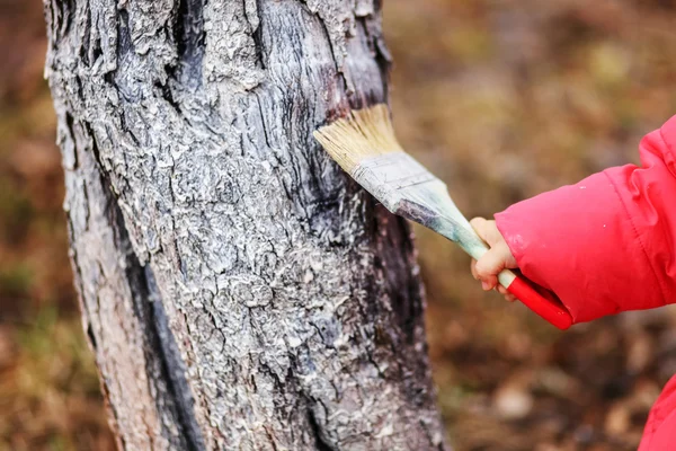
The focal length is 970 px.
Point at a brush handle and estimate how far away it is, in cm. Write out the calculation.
Location: (518, 283)
Edges: (455, 229), (569, 326)
Apparent span = √((569 − 455)² + (326 − 229)²) = 150 px
Real span ≈ 10.4 cm
Distance = focal length × real span ÷ apparent span = 970 × 10.4 ÷ 150 = 67.3 cm
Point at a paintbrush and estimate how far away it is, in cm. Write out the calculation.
Location: (416, 194)
Edges: (335, 122), (567, 327)
Apparent span = √((567 − 335)² + (327 − 122)²) = 310 px
Real span ≈ 21.7 cm
Distance = focal length × real span ÷ apparent span = 970 × 21.7 ÷ 310 = 67.9 cm
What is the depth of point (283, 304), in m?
0.691
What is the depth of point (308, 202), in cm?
69.1
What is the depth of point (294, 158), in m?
0.686
